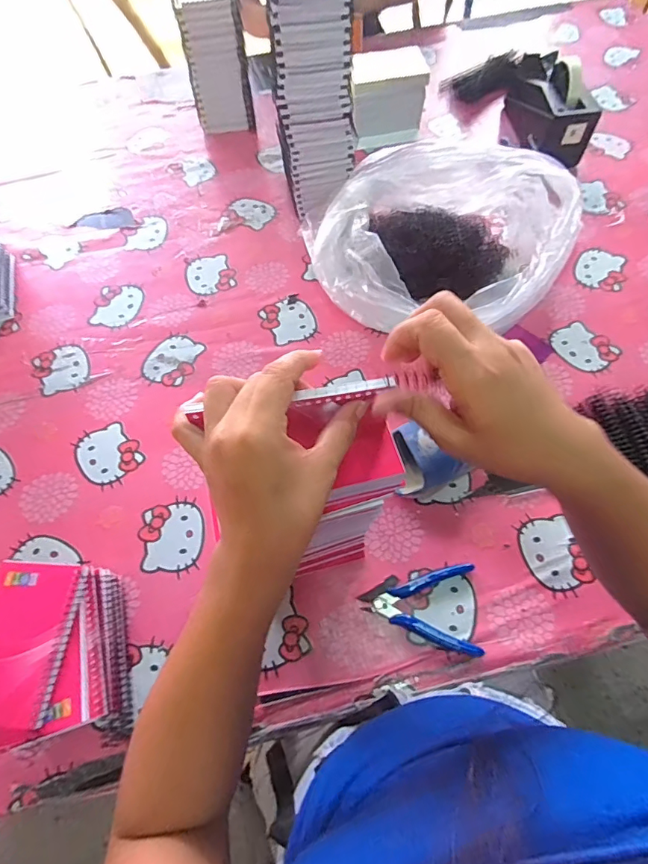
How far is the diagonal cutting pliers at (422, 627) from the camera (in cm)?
48.5
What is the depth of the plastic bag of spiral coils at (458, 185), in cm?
65.7
